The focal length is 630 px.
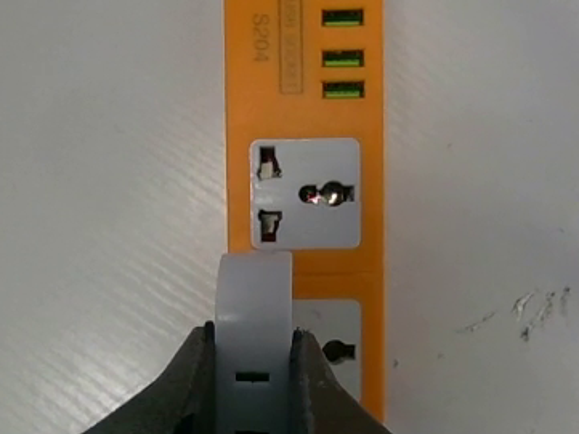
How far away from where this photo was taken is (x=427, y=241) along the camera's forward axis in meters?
0.23

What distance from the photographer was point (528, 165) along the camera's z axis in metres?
0.23

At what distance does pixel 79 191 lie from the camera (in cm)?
22.8

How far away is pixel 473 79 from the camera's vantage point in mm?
226

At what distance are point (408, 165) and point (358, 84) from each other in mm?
41

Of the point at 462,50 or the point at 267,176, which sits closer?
the point at 267,176

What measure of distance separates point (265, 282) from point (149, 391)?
0.124ft

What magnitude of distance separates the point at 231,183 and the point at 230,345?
0.262ft

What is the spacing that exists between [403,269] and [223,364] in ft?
0.37

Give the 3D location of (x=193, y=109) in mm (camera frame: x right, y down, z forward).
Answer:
(-34, -38, 228)

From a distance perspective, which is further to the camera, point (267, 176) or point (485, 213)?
point (485, 213)

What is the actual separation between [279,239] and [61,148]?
91mm

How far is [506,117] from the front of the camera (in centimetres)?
22.6

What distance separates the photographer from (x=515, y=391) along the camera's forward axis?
22.3cm

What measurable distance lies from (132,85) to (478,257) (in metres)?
0.14

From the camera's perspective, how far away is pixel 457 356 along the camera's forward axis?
224mm

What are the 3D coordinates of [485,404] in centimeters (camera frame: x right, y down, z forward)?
(7.1, 6.8, 22.3)

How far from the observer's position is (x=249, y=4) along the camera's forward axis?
197mm

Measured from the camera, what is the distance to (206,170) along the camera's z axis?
8.93 inches

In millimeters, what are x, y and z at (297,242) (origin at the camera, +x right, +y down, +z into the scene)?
(2, 8, 196)
